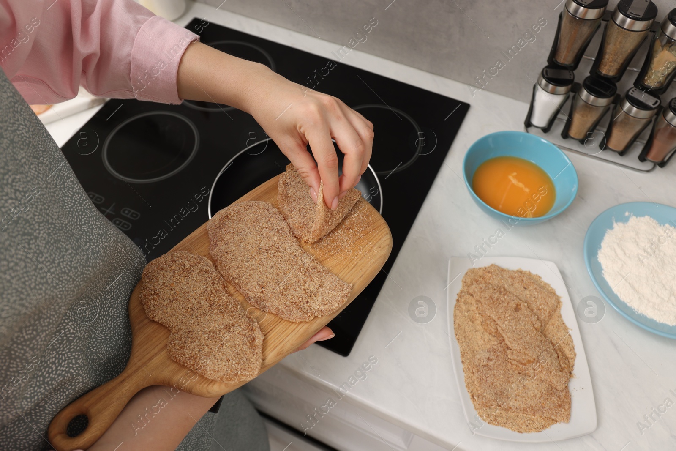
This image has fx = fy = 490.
Question: Is the camera more than 0.3 m away from the spice jar near column 631, row 119? Return JSON.
Answer: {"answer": true}

Question: Work out how far the black induction cooktop near column 211, row 140 is from the camera's viewpoint. (Unit: m) Return JSON.
Answer: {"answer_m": 0.698}

Question: Is the white rectangular plate near column 579, row 370 at a shallower depth than the blue bowl near column 530, row 153? Return JSON.
Answer: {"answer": true}

Question: The point at column 601, row 173 nearer to the lens than the point at column 505, row 278? Return JSON.
Answer: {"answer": false}

Question: What distance separates the point at column 182, row 129 from the camera (m)? Return JSON.
Answer: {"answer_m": 0.709}

Question: What's the distance to the point at column 632, row 186 from the camera position (m)? Return JSON.
Answer: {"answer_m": 0.638}

Question: How far from the black induction cooktop near column 211, row 140 is the blue bowl near column 530, row 153 (m)? Return JSON.
Answer: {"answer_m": 0.434}

